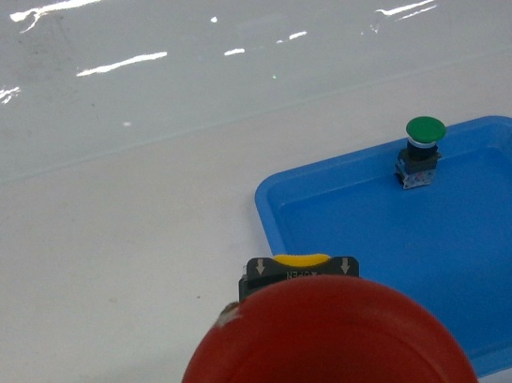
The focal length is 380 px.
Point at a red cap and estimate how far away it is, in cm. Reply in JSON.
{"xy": [325, 362], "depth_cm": 6.4}
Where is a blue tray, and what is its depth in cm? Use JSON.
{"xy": [465, 243], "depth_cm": 38.0}
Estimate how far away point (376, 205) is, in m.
0.421
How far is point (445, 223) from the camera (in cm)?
39.7
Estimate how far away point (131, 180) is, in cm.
50.7
